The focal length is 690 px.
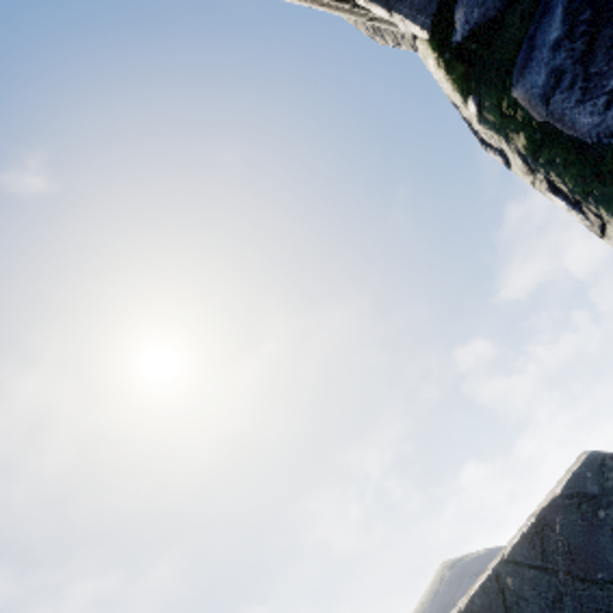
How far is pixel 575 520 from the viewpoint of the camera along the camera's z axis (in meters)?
2.01

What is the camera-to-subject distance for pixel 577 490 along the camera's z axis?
6.54ft

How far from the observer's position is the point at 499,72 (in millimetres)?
1563

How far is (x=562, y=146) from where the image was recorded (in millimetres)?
1471

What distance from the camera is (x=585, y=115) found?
4.63 feet

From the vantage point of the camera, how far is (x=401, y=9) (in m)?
1.75

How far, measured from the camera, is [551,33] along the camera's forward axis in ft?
4.79
